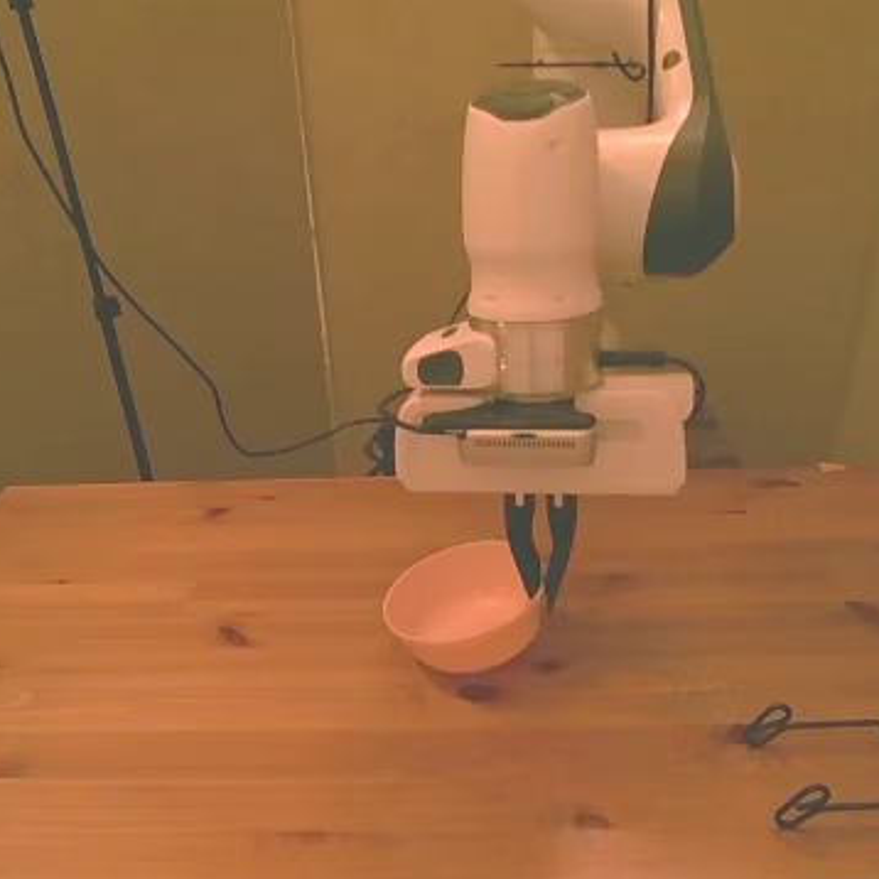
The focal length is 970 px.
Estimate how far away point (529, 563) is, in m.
0.701
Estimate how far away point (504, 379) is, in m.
0.614
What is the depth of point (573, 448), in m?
0.648
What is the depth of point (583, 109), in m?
0.559
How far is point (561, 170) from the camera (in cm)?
55.7
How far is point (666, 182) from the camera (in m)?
0.618
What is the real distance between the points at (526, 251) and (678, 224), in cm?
11.8
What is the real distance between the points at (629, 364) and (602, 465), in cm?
6.8
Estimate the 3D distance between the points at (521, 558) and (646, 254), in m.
0.225
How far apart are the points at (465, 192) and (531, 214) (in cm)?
5.0
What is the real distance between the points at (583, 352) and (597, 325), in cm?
2.1
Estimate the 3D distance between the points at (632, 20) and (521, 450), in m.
0.332
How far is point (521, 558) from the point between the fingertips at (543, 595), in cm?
4.0
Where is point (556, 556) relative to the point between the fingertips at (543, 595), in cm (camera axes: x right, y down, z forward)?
0.5, -3.0, -2.9
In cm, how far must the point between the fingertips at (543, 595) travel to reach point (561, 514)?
7.4
